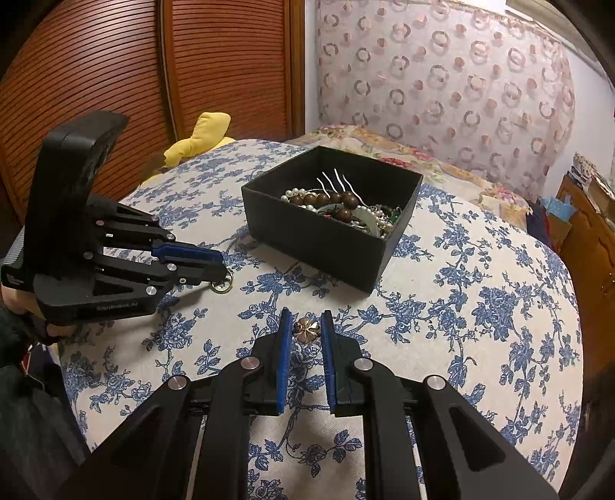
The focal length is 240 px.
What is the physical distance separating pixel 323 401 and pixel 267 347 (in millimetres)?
65

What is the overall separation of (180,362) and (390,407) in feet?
0.471

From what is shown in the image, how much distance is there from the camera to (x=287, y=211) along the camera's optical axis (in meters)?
0.174

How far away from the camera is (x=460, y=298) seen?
17.4 cm

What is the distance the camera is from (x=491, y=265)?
7.81 inches

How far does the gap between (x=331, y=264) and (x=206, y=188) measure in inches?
9.23

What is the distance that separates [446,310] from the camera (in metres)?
0.165

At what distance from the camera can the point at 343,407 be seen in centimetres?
6.6

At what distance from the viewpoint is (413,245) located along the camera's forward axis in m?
0.220

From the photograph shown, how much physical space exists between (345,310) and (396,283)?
0.053 m

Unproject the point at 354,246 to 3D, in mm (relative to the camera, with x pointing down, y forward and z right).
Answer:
(-9, 157, 33)

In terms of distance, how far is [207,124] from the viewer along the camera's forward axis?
564 millimetres

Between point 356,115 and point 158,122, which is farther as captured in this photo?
point 356,115

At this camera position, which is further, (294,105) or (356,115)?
(356,115)

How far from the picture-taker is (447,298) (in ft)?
0.571

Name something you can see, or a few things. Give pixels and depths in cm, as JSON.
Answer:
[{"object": "small bronze flower brooch", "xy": [305, 329], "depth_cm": 12.7}, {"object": "black open box", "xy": [326, 245], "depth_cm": 17.4}, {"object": "blue floral cloth", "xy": [480, 308], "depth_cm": 16.4}]

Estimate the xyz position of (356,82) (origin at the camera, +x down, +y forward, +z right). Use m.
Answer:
(-1.560, 1.624, 0.445)

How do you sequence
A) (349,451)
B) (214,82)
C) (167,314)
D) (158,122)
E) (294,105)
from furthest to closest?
(294,105) → (214,82) → (158,122) → (167,314) → (349,451)
